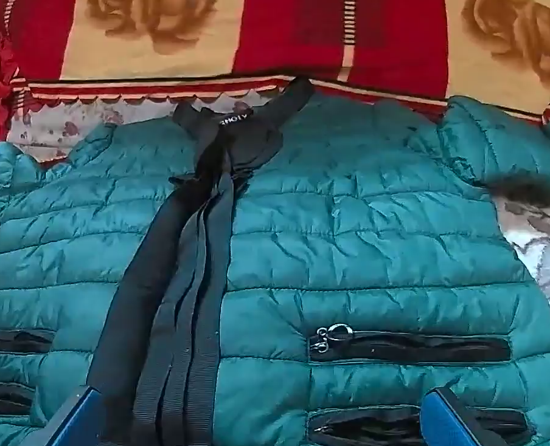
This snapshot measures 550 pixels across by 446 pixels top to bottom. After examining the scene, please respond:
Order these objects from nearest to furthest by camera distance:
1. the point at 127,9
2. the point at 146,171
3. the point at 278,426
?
the point at 278,426
the point at 146,171
the point at 127,9

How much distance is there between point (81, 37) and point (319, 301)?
1.745 ft

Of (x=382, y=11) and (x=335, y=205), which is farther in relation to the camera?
(x=382, y=11)

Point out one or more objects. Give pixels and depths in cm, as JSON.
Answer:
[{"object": "black zipper placket", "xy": [187, 290], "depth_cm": 21.2}]

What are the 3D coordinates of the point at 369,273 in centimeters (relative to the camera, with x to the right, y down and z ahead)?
(5.4, 2.8, 20.6)

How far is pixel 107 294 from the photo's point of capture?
213 mm

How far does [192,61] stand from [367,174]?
0.986 ft

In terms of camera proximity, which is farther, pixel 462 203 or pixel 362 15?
pixel 362 15

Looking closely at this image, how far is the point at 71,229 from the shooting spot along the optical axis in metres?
0.276

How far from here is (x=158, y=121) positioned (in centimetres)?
47.0

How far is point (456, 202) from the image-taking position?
0.258 metres

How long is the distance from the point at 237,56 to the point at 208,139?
0.171 m

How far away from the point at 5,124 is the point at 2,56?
0.483 ft

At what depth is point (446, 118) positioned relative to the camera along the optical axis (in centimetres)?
33.0

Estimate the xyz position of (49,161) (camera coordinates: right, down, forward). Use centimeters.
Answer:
(-34.9, -11.0, 50.8)

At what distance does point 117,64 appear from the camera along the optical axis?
0.472 m

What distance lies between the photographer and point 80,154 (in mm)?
428

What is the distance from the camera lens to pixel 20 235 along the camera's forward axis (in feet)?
0.934
